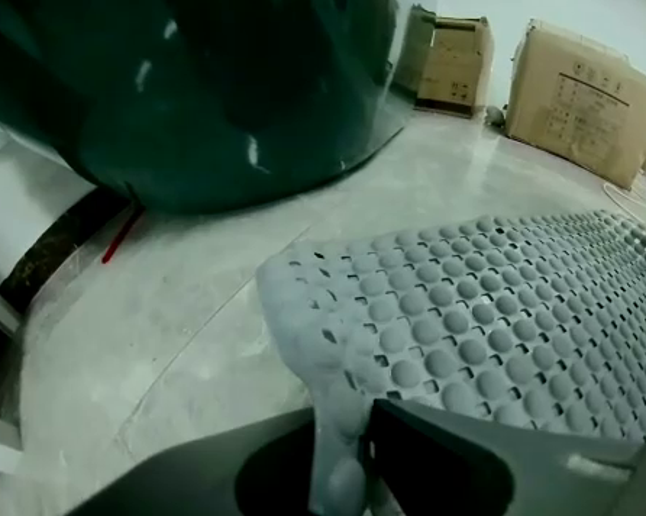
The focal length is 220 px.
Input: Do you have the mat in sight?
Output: Yes.
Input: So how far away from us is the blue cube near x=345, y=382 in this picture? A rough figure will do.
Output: Not in this picture.
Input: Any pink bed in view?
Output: No.
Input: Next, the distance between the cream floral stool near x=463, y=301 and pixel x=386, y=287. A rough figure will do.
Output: No cream floral stool visible.
